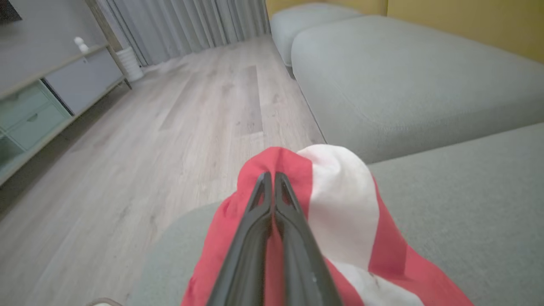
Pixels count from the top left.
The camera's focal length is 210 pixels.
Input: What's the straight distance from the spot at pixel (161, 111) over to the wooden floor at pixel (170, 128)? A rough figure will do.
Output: 0.4 m.
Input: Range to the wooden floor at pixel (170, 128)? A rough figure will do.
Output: 1.4 m.
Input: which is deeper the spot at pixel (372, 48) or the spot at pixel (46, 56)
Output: The spot at pixel (46, 56).
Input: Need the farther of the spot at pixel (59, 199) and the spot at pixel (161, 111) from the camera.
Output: The spot at pixel (161, 111).
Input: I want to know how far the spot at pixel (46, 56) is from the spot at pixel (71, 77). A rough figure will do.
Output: 0.5 m.
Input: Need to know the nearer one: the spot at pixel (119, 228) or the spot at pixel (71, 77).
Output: The spot at pixel (119, 228).
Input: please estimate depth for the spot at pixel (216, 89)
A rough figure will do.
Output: 1.8 m.
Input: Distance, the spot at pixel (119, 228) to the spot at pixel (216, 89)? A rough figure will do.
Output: 1.3 m.
